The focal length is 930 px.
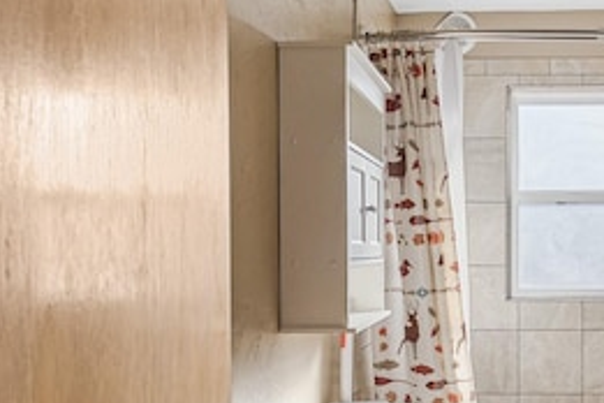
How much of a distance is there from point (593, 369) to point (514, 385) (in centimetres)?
38

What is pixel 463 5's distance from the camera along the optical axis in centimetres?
435

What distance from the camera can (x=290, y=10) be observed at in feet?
8.37

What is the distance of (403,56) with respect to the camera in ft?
11.6

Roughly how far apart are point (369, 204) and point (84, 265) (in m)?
2.05

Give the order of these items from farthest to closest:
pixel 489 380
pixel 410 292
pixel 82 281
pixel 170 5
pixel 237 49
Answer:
1. pixel 489 380
2. pixel 410 292
3. pixel 237 49
4. pixel 170 5
5. pixel 82 281

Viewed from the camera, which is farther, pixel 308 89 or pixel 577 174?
pixel 577 174

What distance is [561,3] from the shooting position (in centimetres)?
424

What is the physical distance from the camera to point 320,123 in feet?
7.94

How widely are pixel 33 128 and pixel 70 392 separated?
204 millimetres

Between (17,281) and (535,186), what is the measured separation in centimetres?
396

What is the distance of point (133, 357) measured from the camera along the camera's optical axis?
2.83ft

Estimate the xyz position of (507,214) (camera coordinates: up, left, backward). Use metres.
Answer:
(-0.06, -0.98, -4.39)

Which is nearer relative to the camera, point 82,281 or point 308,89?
point 82,281

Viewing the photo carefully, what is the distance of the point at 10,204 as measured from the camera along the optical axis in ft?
2.22

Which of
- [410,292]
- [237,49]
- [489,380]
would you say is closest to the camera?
[237,49]

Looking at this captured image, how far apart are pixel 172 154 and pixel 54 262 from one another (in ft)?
0.84

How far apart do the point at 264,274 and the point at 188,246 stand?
128 centimetres

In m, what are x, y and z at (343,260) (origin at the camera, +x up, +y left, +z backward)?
(-0.15, -0.11, -2.34)

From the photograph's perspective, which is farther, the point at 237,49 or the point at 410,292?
the point at 410,292

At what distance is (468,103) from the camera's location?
4449 mm

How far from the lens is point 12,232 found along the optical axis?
0.68 metres

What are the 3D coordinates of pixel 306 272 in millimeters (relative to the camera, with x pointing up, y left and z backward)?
(-180, -15, -2385)
